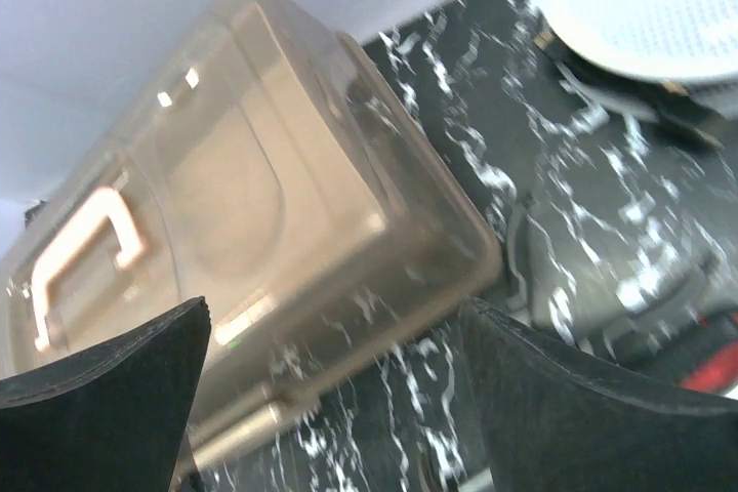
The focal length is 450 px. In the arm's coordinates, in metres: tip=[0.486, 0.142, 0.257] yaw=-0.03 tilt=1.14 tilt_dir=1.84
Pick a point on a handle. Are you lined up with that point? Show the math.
Handle: pixel (103, 207)
Going straight down, the gripper lands at: (497, 319)
Offset right in the image ≈ -0.185 m
Offset up in the image ≈ 0.069 m
Image right, in the arm's axes = (cos(yaw), sin(yaw)) = (cos(-0.03), sin(-0.03)) = (1.000, -0.030)
Image up, in the arm's axes = (-sin(yaw), cos(yaw)) = (0.030, 1.000)
Move = offset right · image right + offset up · image up = -0.185 · (1.000, -0.030) + 0.069 · (0.030, 1.000) = (-0.183, 0.075) m
Goal = tip + move = (0.486, 0.142) + (-0.183, 0.075) = (0.303, 0.217) m
Distance to move = √((-0.183)² + 0.075²) = 0.198 m
Lined up (within 0.02 m)? 0.198 ≥ 0.02, so no
